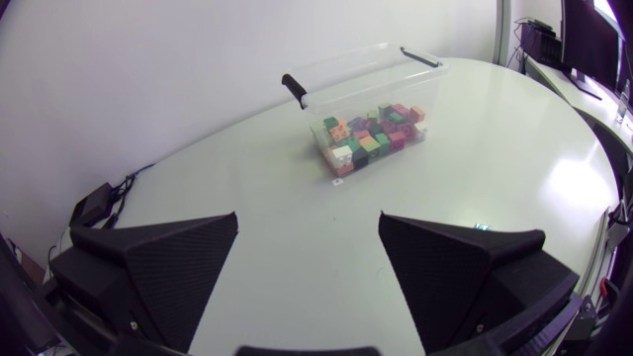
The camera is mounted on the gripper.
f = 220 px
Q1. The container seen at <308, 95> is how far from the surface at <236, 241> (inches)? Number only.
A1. 10.8

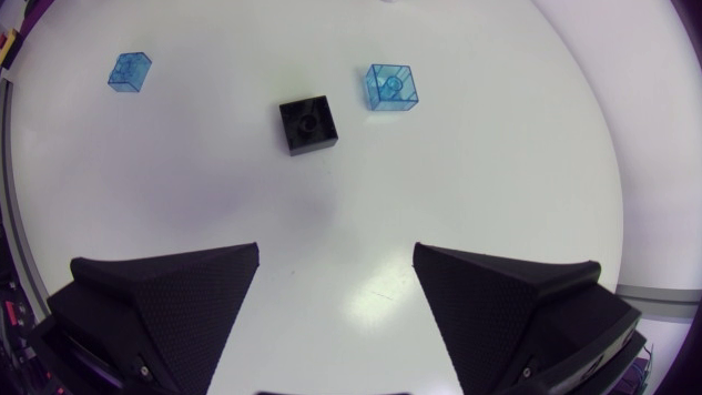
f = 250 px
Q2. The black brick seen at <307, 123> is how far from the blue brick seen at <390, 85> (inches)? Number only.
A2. 2.6

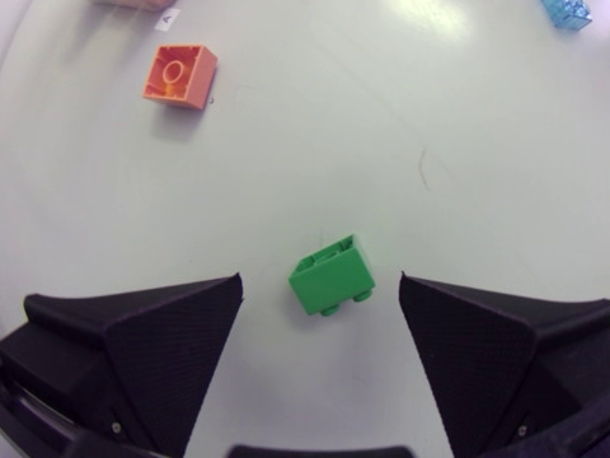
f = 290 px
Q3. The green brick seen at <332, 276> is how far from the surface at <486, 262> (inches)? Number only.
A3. 3.5

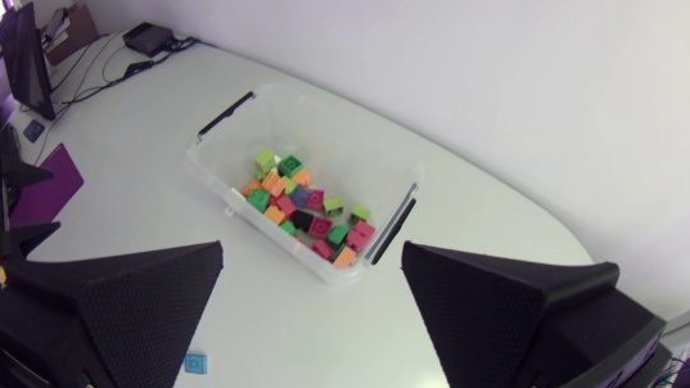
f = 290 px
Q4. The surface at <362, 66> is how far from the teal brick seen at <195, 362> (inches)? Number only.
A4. 25.5

